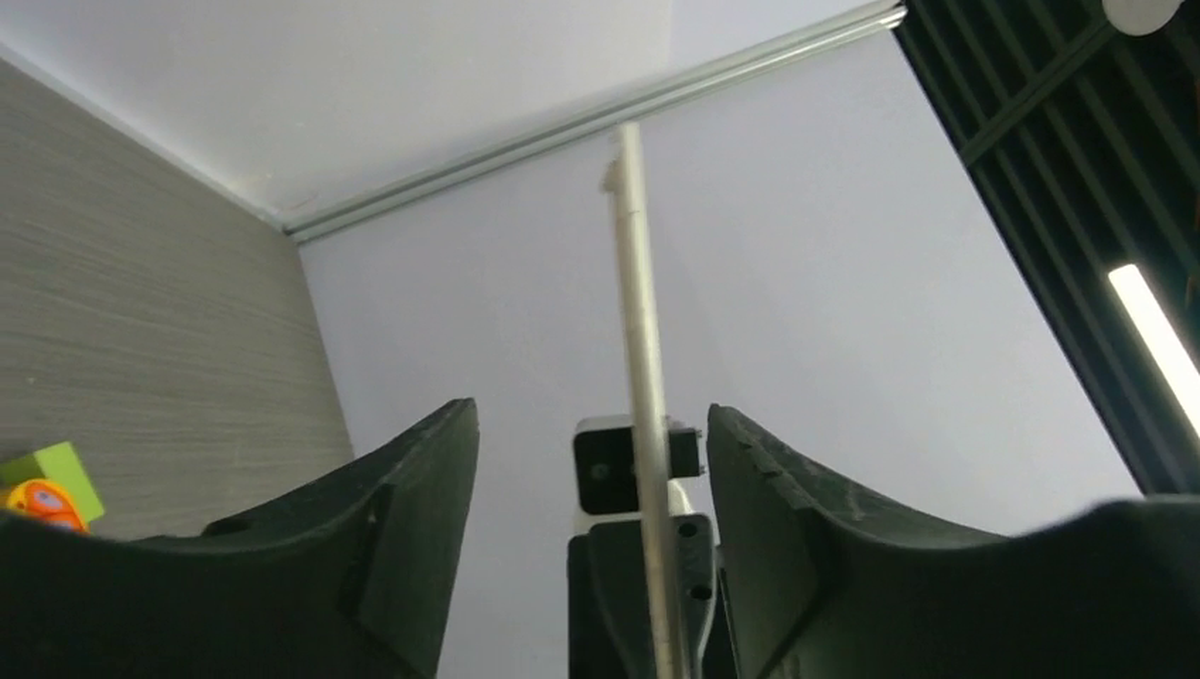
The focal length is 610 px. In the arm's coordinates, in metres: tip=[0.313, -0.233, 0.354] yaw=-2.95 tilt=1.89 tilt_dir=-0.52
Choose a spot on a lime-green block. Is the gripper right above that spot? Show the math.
Lime-green block: pixel (55, 466)
Spot straight below the gripper: left of the image
Gap right in the image ≈ -0.081 m, after correcting for the viewing angle (in raw pixels, the point is right of the landing spot)
Gap up in the image ≈ 0.212 m
Image right, in the arm's axes = (cos(yaw), sin(yaw)) = (cos(-2.95), sin(-2.95)) = (-0.982, -0.190)
Image up, in the arm's axes = (-sin(yaw), cos(yaw)) = (0.190, -0.982)
Move = gap right × image right + gap up × image up = -0.081 × (-0.982, -0.190) + 0.212 × (0.190, -0.982) = (0.120, -0.193) m
Target = tip + move = (0.313, -0.233) + (0.120, -0.193) = (0.433, -0.426) m
Length of the move = √(0.120² + (-0.193)²) = 0.227 m
Lined up (within 0.02 m)? 0.227 ≥ 0.02, so no
